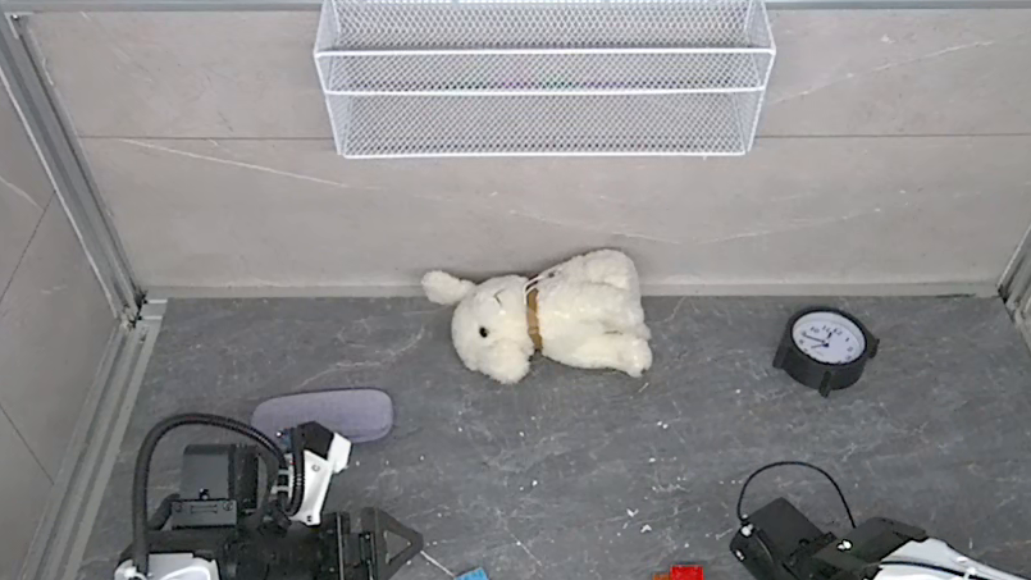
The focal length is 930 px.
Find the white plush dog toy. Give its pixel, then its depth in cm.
(584, 305), 107.7 cm
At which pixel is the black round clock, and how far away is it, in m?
(824, 350), 1.136 m
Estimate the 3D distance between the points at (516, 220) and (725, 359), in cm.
31.4
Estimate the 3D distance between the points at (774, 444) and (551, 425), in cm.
26.0
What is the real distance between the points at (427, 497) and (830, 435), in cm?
47.2
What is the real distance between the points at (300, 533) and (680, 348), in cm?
56.6
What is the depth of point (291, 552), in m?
0.774
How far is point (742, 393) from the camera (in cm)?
112.6
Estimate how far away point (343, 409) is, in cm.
107.1
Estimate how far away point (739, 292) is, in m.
1.245
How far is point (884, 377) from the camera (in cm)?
115.0
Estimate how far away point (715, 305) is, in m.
1.218
